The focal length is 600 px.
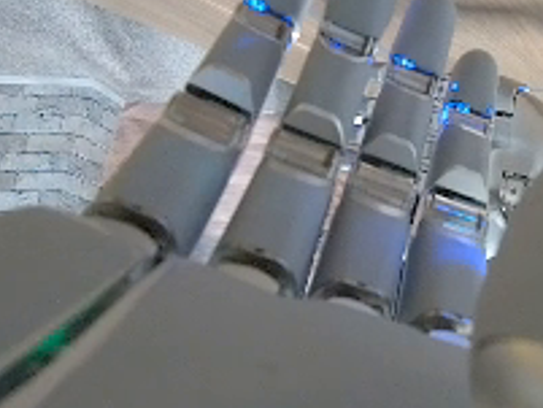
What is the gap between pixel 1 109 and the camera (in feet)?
2.27

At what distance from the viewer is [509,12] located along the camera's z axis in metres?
0.39

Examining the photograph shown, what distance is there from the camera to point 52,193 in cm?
74.1

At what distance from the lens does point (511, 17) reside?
40.2 cm
